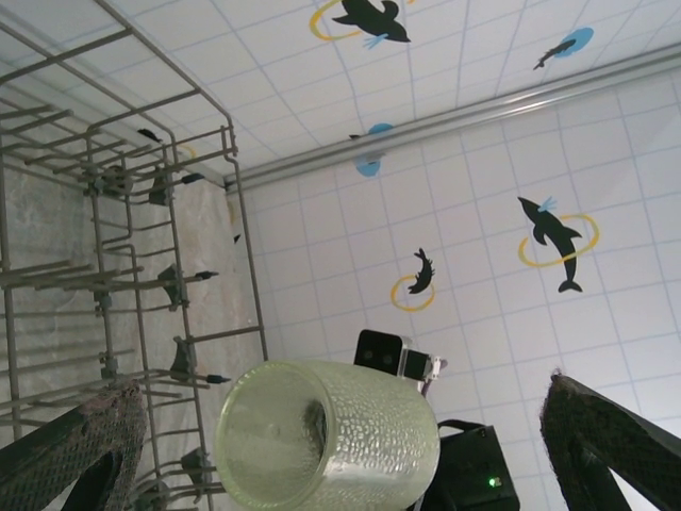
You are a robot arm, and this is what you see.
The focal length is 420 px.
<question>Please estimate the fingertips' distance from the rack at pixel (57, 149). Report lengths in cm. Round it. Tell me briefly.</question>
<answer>About 40 cm straight-line.</answer>
